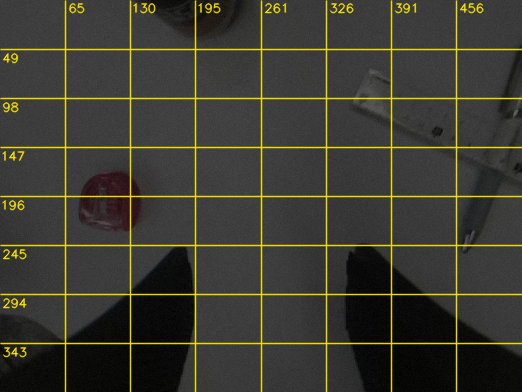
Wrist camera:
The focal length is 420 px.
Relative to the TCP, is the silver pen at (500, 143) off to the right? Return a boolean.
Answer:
True
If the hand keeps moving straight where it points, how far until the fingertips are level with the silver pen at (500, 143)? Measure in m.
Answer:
0.131 metres.
